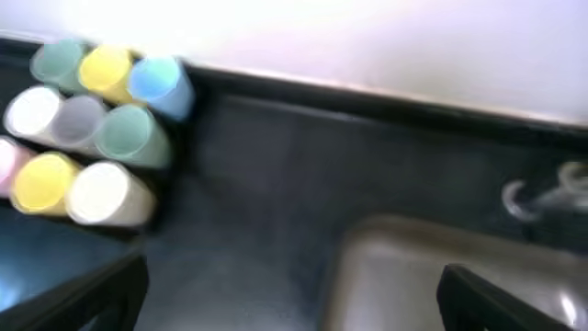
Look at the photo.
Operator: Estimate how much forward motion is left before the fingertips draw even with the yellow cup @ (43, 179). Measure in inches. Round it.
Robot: Roughly 10 inches.
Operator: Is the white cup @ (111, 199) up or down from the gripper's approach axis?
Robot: Go down.
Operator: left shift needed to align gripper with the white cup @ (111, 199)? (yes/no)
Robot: Yes.
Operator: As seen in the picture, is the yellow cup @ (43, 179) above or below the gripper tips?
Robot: In the picture, the yellow cup @ (43, 179) is above the gripper tips.
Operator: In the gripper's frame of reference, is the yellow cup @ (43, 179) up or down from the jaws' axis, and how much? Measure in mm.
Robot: You'd move 115 millimetres down.
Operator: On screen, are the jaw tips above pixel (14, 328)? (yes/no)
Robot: Yes.
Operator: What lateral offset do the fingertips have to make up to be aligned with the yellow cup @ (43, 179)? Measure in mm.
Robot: I'd say 320 millimetres left.
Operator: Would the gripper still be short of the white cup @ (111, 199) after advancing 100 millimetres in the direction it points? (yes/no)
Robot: Yes.
